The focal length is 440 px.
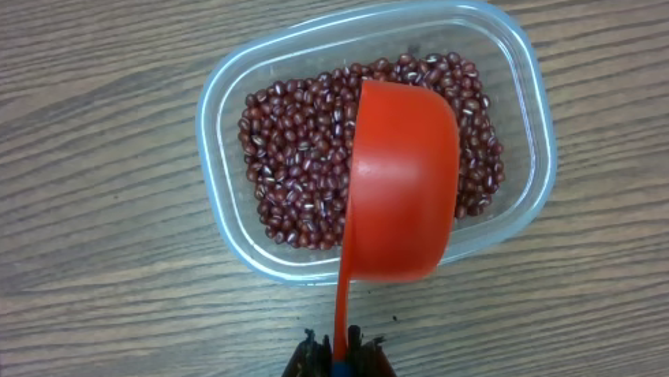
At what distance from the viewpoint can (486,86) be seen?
232 mm

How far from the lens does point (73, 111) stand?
283 millimetres

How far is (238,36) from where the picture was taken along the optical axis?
0.28 meters

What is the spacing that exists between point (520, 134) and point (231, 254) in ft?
0.59

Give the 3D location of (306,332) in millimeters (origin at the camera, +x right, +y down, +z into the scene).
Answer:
(-17, 90, 273)

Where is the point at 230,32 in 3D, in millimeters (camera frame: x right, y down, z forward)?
(-64, -97, 280)

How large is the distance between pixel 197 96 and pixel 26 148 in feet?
0.37

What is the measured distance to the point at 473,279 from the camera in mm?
270

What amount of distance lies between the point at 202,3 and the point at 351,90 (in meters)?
0.12

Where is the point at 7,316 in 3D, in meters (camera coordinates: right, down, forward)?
(-0.205, 0.081, 0.282)

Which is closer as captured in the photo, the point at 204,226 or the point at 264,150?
the point at 264,150

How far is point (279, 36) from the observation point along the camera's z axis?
0.20 metres

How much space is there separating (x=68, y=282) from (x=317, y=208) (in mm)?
174

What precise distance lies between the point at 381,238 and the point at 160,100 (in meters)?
0.22

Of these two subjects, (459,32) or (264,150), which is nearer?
(459,32)

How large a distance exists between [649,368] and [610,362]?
0.081 feet

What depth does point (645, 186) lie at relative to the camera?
0.27 m

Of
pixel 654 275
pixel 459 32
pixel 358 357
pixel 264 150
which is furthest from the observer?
pixel 654 275

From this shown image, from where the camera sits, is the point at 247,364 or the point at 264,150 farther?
the point at 247,364

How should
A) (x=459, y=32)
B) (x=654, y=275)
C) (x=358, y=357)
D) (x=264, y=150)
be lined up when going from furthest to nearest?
(x=654, y=275)
(x=264, y=150)
(x=459, y=32)
(x=358, y=357)

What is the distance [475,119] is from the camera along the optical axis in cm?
23.6

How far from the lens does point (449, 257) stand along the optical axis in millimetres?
199

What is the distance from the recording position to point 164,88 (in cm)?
28.1
